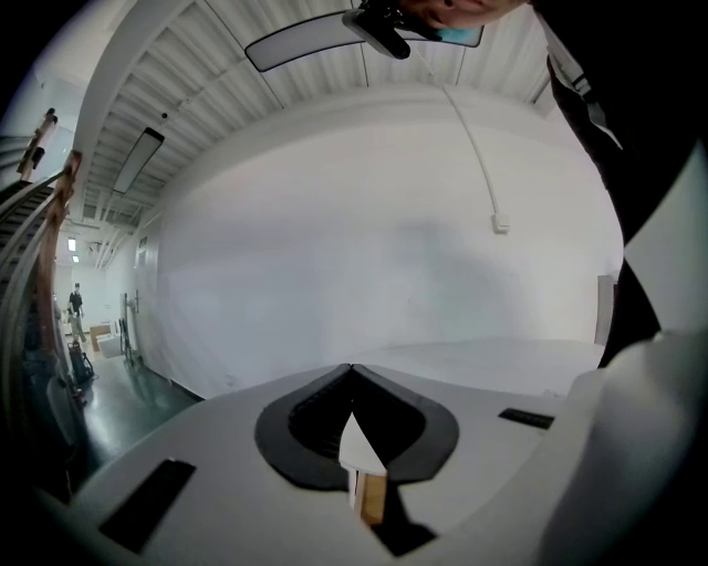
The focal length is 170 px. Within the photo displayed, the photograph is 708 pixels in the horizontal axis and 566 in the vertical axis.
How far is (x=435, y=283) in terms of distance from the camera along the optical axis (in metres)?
0.75

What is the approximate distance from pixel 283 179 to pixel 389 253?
0.81 m

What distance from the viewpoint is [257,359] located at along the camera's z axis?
933 mm

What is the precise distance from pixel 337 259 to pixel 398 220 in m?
0.36

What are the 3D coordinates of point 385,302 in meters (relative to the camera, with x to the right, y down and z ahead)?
(0.162, 0.091, 0.793)

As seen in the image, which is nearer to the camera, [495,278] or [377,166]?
[495,278]

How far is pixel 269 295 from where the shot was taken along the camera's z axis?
912 mm

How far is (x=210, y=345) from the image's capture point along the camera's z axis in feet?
3.35

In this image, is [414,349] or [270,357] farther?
[270,357]

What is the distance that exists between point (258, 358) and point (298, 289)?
54.8 centimetres

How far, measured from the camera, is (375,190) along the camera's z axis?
805 millimetres

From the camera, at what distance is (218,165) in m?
1.04

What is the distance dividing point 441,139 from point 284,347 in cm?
154.2

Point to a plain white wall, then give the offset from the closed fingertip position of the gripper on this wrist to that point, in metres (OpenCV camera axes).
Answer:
(365, 255), offset (0.059, -0.190, 0.702)

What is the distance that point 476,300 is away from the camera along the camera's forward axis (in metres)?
0.71

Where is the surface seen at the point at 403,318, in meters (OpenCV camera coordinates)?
(0.247, 0.172, 0.776)

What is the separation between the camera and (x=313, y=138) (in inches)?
34.45
